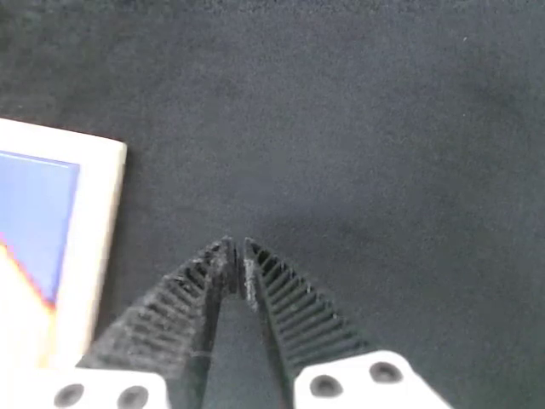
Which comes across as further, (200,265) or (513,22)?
(513,22)

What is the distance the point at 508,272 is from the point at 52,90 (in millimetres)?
194

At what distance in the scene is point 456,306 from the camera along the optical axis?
0.523 ft

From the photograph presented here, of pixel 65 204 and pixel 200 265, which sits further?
pixel 65 204

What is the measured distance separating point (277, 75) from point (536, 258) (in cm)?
13.1

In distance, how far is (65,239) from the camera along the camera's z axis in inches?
5.52

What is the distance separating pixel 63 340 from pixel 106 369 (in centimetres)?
7.9

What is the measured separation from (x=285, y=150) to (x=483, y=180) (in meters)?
0.083

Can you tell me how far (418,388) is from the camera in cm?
7.3

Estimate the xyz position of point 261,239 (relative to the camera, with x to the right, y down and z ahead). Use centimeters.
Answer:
(-0.2, 1.6, 15.1)

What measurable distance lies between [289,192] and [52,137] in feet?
0.291

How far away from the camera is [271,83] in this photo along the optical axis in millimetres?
151

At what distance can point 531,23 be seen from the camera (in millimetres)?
161

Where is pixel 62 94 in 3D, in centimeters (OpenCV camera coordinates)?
(-7.7, -3.9, 14.5)

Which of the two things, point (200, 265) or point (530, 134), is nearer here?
point (200, 265)

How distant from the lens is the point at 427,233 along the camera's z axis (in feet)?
0.517

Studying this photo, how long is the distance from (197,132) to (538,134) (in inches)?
5.54

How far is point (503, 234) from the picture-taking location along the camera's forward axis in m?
0.161

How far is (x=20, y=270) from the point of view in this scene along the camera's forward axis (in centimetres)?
13.9

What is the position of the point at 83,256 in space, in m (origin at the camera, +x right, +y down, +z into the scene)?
(-0.067, 0.021, 0.141)

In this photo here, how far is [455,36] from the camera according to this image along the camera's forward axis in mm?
158
